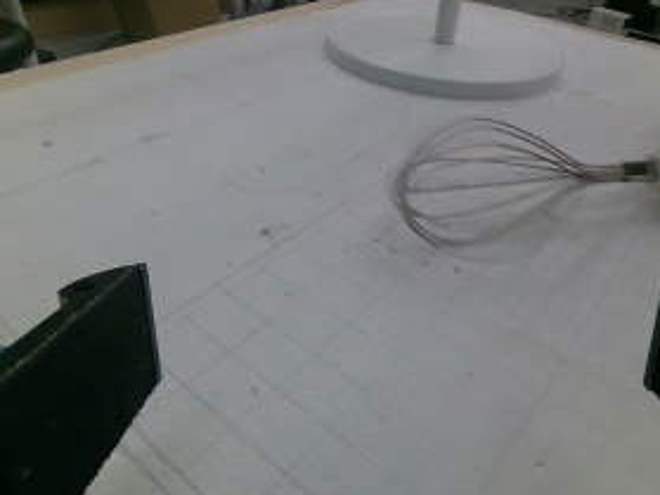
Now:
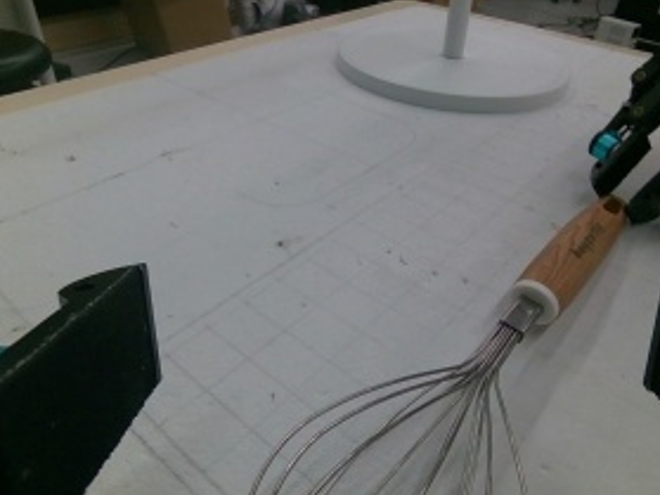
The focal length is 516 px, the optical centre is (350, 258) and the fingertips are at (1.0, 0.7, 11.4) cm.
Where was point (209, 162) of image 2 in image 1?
[191, 147]
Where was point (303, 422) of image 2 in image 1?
[287, 418]
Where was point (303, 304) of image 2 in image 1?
[288, 294]
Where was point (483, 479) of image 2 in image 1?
[475, 478]
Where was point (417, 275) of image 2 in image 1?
[407, 264]
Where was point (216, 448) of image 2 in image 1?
[193, 447]
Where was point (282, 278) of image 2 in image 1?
[266, 267]
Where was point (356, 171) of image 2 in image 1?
[343, 157]
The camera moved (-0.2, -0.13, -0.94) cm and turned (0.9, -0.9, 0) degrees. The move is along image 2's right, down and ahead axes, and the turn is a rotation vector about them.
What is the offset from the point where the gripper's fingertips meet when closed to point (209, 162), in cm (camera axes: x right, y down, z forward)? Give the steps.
In image 1: (191, 147)
Lens distortion: small
With the camera's turn undone = (191, 147) rotated by (-0.9, 0.9, 0) degrees = (200, 156)
Disparity in x = 200 − 209 = -9 px, too small to triangulate
Depth by eye ≈ 31.1 cm
Right of the camera = (x − centre x) × depth ÷ focal length = (209 − 350) × 31.1 ÷ 516 = -8.5 cm
Down from the camera = (y − centre y) × depth ÷ focal length = (162 − 258) × 31.1 ÷ 516 = -5.8 cm
From the fingertips = (right, down, depth) − fingertips = (-8.5, -5.8, 31.1) − (1.0, 0.7, 11.4) = (-9.5, -6.5, 19.7) cm
Between the fingers? no
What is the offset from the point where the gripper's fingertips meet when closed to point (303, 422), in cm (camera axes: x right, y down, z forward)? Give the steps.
In image 1: (287, 418)
Lens distortion: small
With the camera's turn undone = (287, 418) rotated by (-0.9, 0.9, 0) degrees = (295, 427)
Disparity in x = 295 − 303 = -8 px, too small to triangulate
Depth by eye ≈ 17.3 cm
Right of the camera = (x − centre x) × depth ÷ focal length = (303 − 350) × 17.3 ÷ 516 = -1.6 cm
Down from the camera = (y − centre y) × depth ÷ focal length = (422 − 258) × 17.3 ÷ 516 = 5.5 cm
From the fingertips = (right, down, depth) − fingertips = (-1.6, 5.5, 17.3) − (1.0, 0.7, 11.4) = (-2.6, 4.8, 5.9) cm
Between the fingers? no
